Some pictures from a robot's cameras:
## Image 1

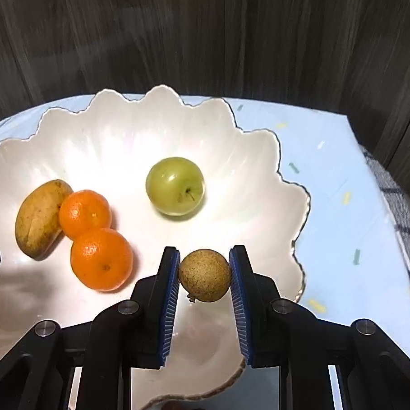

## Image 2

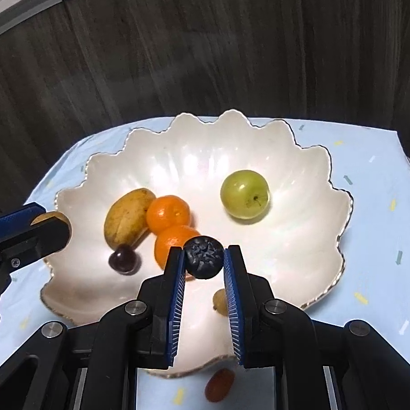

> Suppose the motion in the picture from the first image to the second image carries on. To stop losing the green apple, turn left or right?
right
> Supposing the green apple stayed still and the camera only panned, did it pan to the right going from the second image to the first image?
yes
